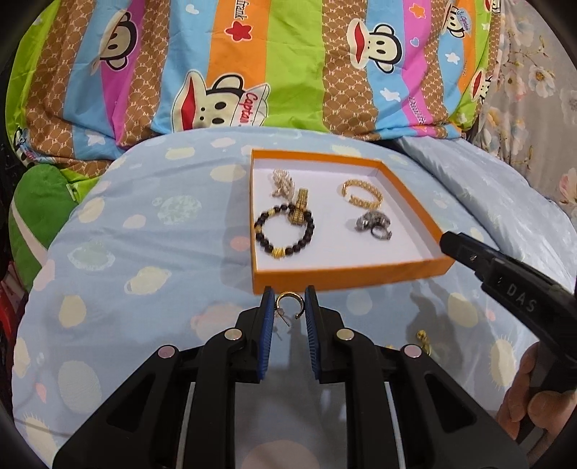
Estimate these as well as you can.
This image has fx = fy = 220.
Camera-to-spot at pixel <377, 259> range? approximately 20.9 cm
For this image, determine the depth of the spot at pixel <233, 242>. approximately 20.0 cm
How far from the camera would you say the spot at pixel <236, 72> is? approximately 38.0 cm
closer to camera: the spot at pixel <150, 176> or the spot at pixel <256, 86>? the spot at pixel <150, 176>
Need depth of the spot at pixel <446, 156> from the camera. approximately 43.4 cm
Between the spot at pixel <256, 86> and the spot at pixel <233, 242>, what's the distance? approximately 39.3 cm
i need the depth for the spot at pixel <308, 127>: approximately 44.5 cm
